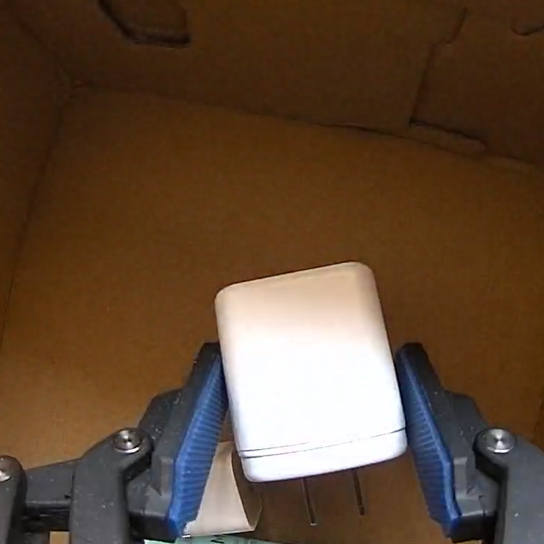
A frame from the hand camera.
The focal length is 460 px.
Width-wise, the large white charger comes in at 39 millimetres.
The distance of the cardboard box at pixel 144,73 from the large white charger at pixel 304,339 is about 113 millimetres.
